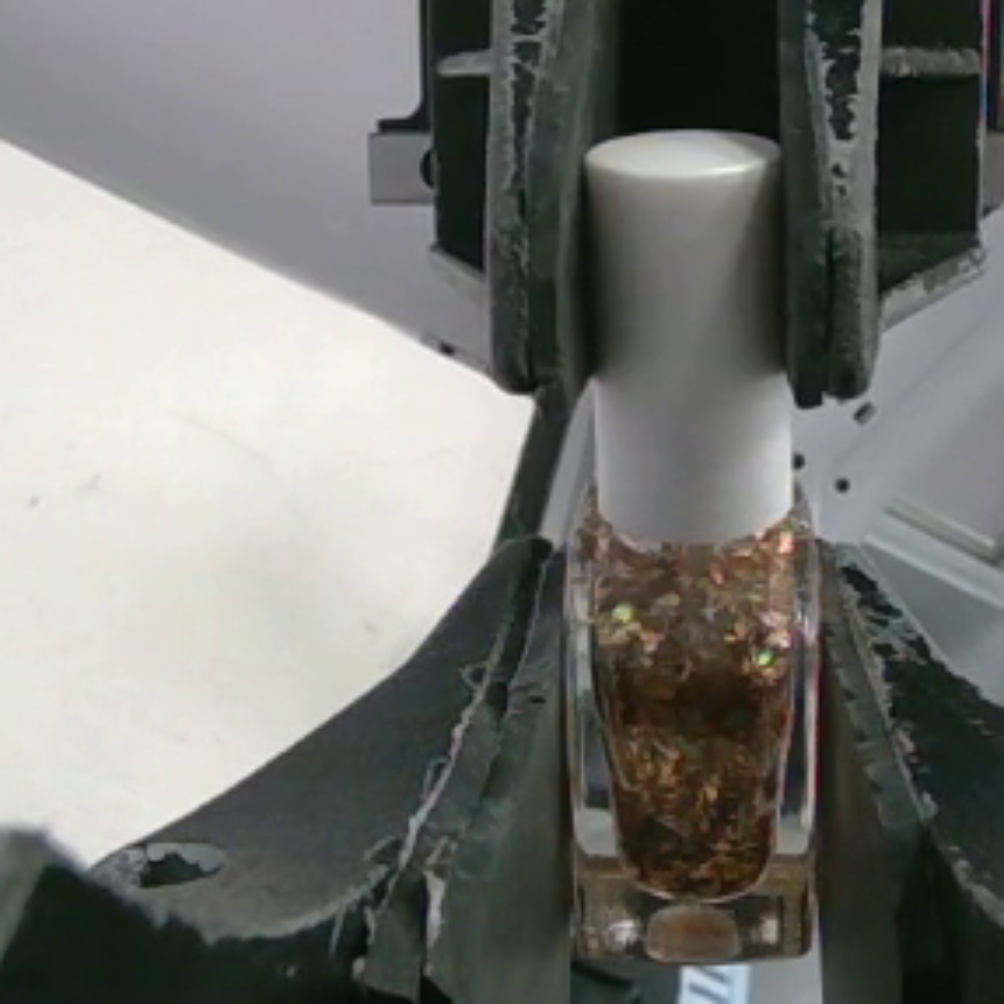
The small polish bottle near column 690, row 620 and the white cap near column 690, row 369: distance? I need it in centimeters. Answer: 2.0 centimeters.
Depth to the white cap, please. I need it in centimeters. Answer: 12.1 centimeters.
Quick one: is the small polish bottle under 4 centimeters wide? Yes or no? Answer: Yes.
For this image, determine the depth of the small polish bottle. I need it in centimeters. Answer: 12.3 centimeters.
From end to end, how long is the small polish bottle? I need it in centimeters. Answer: 7.2 centimeters.
